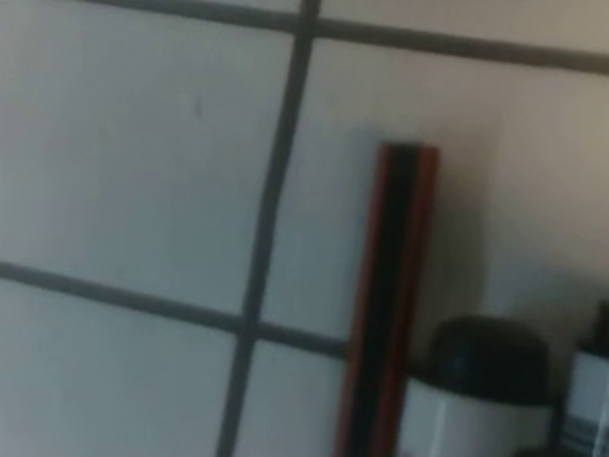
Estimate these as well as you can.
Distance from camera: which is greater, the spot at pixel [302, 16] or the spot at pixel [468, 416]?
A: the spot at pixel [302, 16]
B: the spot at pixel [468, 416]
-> A
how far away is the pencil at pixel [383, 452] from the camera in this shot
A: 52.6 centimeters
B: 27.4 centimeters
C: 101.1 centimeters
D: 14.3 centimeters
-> D
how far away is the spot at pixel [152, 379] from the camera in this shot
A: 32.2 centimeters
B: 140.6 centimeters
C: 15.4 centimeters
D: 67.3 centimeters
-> C
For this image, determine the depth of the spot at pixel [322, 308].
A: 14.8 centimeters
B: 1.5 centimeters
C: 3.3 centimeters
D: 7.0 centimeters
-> A
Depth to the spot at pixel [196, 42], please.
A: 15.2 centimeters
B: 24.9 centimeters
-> A
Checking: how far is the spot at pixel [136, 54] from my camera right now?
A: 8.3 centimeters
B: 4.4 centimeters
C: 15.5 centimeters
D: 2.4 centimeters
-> C
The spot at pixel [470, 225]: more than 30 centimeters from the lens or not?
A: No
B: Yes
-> A
